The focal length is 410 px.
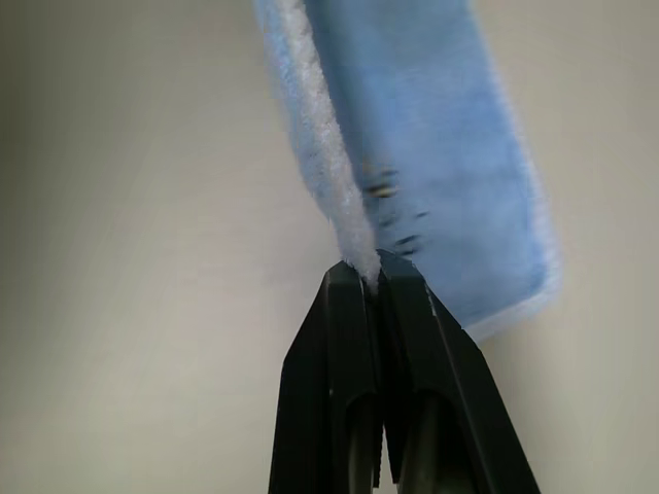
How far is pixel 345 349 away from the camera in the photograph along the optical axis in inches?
2.53

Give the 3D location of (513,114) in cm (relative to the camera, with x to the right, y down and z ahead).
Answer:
(12.1, -8.4, 25.8)

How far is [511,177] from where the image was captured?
23.6 centimetres

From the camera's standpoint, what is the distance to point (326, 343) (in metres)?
0.07

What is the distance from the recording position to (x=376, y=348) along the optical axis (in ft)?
0.23

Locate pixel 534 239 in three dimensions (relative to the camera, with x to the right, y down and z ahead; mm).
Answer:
(122, -4, 234)

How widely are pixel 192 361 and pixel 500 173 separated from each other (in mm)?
193

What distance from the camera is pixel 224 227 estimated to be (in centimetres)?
18.4

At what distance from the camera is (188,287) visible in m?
0.17

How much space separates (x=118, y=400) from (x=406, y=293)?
135mm

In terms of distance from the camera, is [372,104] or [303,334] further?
[372,104]

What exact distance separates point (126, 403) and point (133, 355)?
18mm

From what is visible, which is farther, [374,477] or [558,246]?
[558,246]

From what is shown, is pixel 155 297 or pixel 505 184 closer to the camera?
pixel 155 297

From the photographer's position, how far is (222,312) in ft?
0.57

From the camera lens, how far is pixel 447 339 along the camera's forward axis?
0.07 m

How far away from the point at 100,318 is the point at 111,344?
11mm
